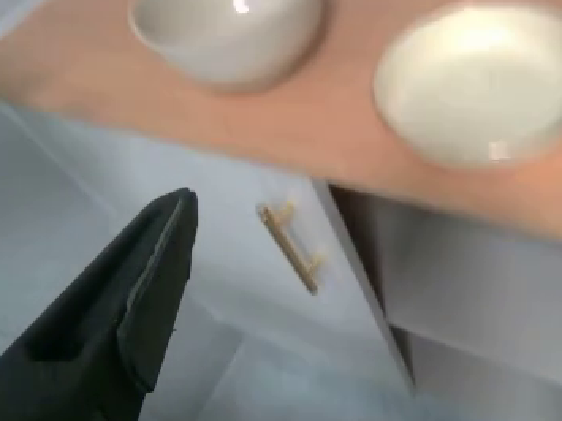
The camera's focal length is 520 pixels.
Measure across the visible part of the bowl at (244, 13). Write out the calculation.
Actual size ≈ 14.3 cm
Endpoints: (130, 13), (323, 13)
Size in pixels = 323 - 130 = 193 px
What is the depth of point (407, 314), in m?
0.637
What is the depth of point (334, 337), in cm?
77.2
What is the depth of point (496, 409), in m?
0.798
